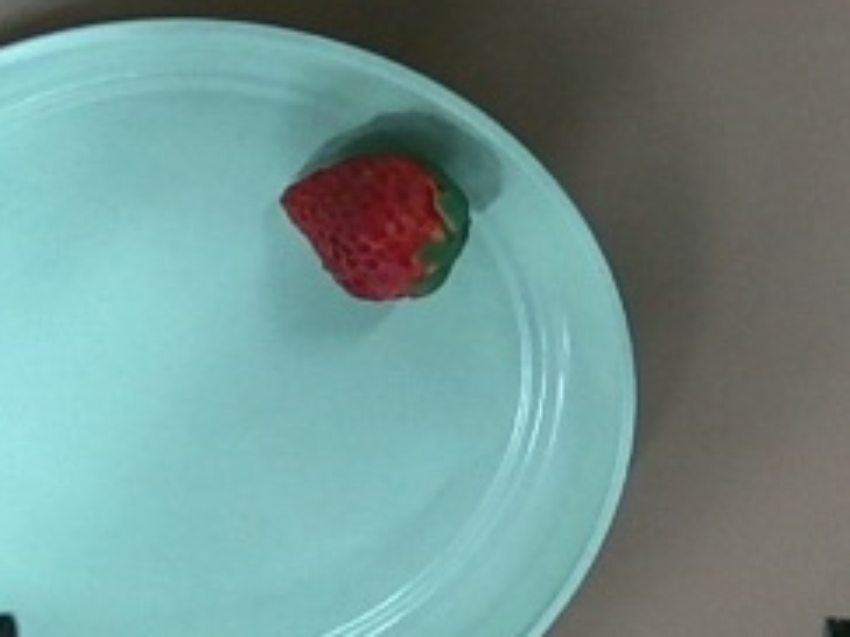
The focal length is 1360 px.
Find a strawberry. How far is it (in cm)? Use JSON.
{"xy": [379, 225], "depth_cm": 27.4}
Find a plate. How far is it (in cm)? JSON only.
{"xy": [47, 467], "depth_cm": 30.7}
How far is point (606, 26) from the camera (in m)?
0.301
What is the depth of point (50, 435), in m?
0.304
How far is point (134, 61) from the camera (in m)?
0.266
